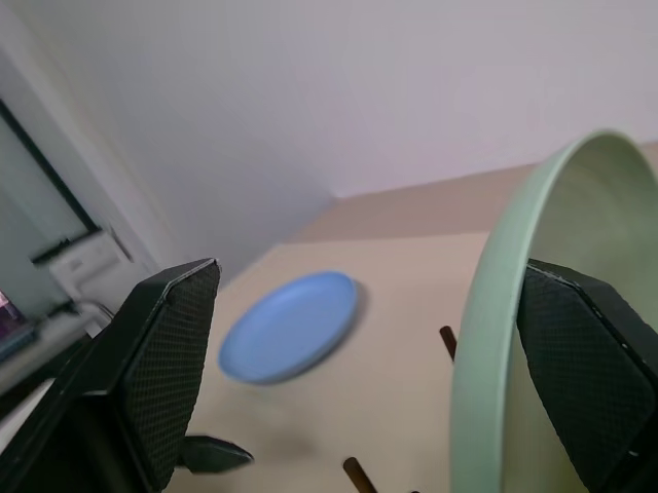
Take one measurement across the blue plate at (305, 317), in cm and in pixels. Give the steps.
True size ≈ 18.6 cm
Edge pixels: (227, 374), (354, 283)
Size in pixels = sqrt((354 - 227)^2 + (374 - 283)^2) = 156 px
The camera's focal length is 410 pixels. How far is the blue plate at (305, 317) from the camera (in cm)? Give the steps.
Distance from the camera = focal length * true size / size in pixels = 410 * 18.6 / 156 = 48.9 cm
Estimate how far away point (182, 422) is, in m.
0.075
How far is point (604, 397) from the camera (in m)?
0.066
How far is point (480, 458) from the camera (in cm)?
7.8
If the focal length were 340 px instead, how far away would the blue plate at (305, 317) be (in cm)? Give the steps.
Distance from the camera = focal length * true size / size in pixels = 340 * 18.6 / 156 = 40.5 cm
